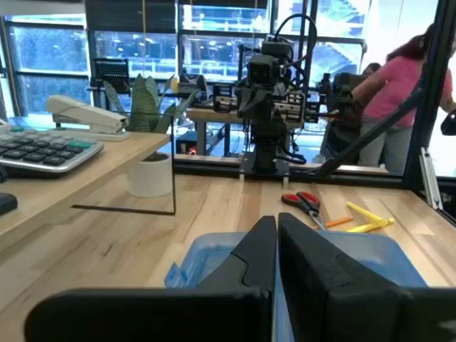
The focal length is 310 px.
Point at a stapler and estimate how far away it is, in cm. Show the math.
Position in the image: (106, 123)
Opposite edges: (45, 108), (128, 135)
Apparent size = √((128 - 45)² + (135 - 108)²) = 87 px
Actual size ≈ 12.2 cm
Depth = focal length · actual size / apparent size = 310 · 12.2 / 87 = 43.5 cm
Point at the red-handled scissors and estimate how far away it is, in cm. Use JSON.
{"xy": [303, 199], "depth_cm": 62.8}
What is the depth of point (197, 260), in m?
0.41
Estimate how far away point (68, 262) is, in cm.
40.9
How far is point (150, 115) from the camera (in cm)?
57.4
